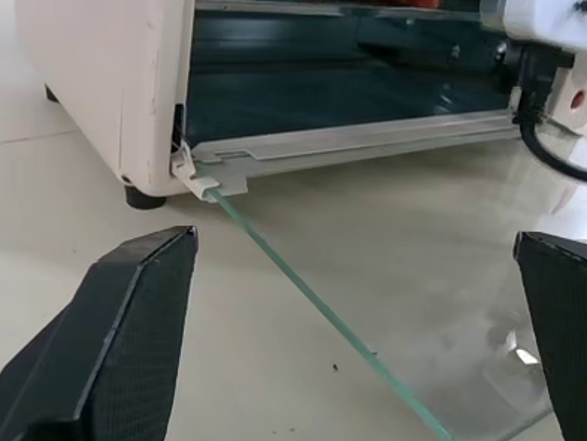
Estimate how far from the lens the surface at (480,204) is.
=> 32.3 centimeters
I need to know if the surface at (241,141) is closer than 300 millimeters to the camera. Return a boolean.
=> true
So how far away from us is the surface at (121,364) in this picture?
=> 6.7 centimeters
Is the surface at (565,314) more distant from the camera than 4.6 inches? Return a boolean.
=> false
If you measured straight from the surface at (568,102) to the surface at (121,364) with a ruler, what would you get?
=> 38.9 centimeters
